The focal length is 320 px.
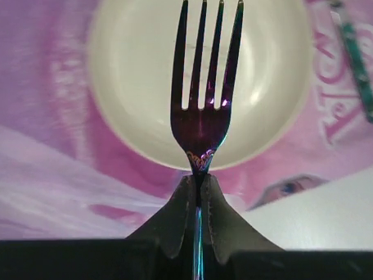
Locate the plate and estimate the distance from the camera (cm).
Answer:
(128, 67), 29.4 cm

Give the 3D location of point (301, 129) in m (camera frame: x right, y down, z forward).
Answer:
(0.122, -0.011, 0.334)

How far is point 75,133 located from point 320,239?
0.313 meters

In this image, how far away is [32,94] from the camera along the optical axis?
29.8 centimetres

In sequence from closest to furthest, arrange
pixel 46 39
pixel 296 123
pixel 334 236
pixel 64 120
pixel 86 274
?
pixel 86 274
pixel 46 39
pixel 64 120
pixel 296 123
pixel 334 236

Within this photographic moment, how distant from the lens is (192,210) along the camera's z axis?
0.099 metres

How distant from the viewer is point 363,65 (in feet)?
1.040

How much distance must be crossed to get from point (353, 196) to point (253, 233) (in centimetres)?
34.9

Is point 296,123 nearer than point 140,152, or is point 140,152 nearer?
point 140,152

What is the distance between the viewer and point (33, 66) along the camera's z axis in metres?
0.290

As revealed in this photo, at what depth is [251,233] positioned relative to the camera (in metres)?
0.081

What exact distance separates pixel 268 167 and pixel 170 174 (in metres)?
0.106

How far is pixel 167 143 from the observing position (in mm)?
317

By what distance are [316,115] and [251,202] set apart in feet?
0.385

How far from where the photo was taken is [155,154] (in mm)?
308

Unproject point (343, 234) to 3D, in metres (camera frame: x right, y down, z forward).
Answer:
(0.196, 0.118, 0.391)

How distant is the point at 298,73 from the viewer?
1.021 feet

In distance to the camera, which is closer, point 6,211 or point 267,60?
point 267,60
